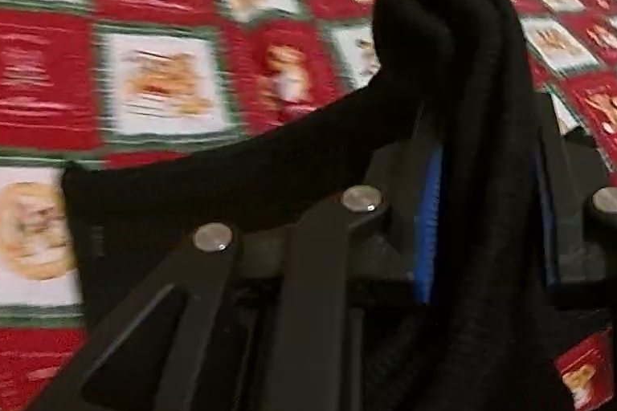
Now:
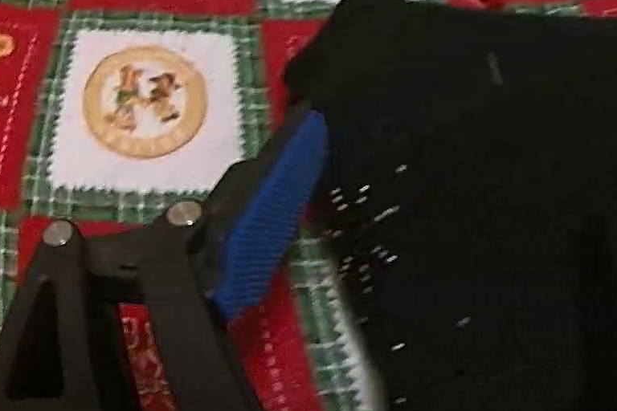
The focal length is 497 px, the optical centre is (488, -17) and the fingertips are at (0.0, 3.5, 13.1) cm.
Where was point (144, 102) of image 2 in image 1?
[36, 232]
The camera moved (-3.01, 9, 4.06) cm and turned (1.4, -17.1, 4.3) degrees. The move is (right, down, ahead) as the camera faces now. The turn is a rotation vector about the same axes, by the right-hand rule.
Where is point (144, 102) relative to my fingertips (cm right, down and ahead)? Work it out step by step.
Match in image 1: (36, 232)
Lens distortion: too large to triangulate
Estimated depth: about 14.1 cm
Right of the camera: about -12.2 cm
Down from the camera: about 4.2 cm
Offset = (right, down, depth) - fingertips = (-12.2, 4.2, 14.1) - (0.0, 3.5, 13.1) = (-12.2, 0.7, 1.0) cm
If I closed now, would that point be between the fingertips? no
